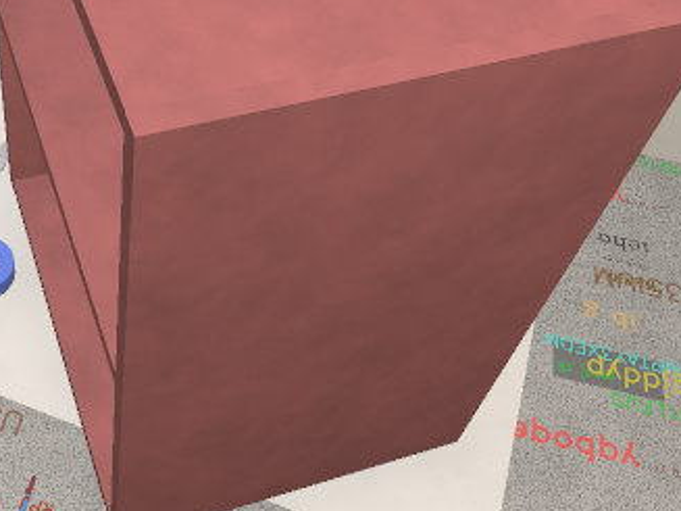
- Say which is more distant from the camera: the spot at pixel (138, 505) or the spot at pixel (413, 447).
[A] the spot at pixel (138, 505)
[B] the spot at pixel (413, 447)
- B
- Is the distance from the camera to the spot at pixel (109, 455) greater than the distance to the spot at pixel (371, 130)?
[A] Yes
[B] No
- A
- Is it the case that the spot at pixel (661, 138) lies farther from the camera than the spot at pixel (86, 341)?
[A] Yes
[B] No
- A
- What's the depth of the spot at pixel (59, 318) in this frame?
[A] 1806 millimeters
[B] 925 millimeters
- B
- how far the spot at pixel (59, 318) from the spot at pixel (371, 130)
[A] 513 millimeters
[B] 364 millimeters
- A
